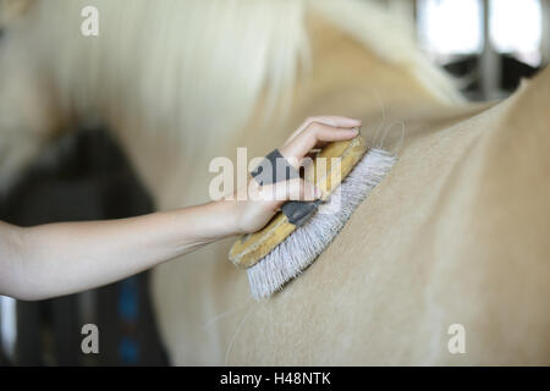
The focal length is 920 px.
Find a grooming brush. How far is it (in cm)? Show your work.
Pixel: (311, 216)
Endpoints: (249, 284), (374, 148)
Apparent span = √((374 − 249)² + (284 − 148)²) = 185 px
Physical span ≈ 18.5 cm
Depth = focal length × physical span ÷ apparent span = 920 × 18.5 ÷ 185 = 92.0 cm
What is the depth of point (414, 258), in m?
0.811
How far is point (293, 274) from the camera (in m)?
0.934
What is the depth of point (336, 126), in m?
0.949
